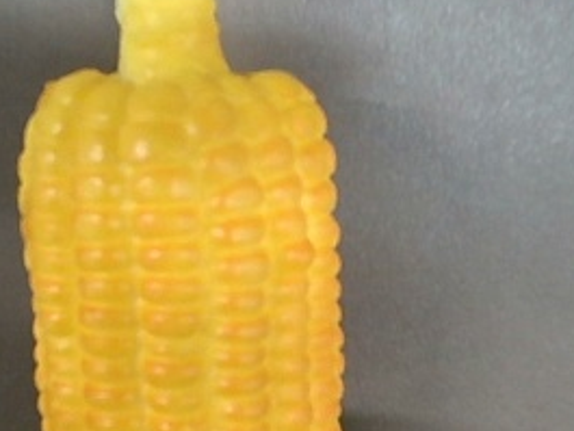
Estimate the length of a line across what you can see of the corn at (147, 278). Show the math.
Physical size ≈ 4.3 cm
Opposite edges: (31, 285), (336, 268)
Apparent size = √((336 - 31)² + (285 - 268)²) = 305 px
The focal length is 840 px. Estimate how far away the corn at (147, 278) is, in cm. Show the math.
Depth = focal length × physical size / apparent size = 840 × 4.3 / 305 = 11.8 cm
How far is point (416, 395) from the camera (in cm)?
16.2
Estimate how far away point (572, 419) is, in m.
0.163
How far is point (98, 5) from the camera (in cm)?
15.1
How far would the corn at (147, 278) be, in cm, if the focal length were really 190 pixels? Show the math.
Depth = focal length × physical size / apparent size = 190 × 4.3 / 305 = 2.7 cm
